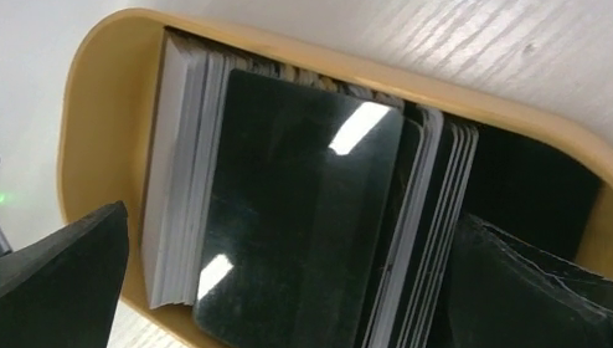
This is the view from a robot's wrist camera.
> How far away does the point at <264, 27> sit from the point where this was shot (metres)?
I'd say 0.192 metres.
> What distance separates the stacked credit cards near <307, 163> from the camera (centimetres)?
14.4 centimetres from the camera.
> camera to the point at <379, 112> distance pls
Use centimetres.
Somewhere near 13.2 centimetres.
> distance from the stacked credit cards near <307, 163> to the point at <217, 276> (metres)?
approx 0.050 metres
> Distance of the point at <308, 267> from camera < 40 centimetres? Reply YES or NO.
YES
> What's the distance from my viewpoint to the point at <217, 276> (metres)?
About 0.167 metres.
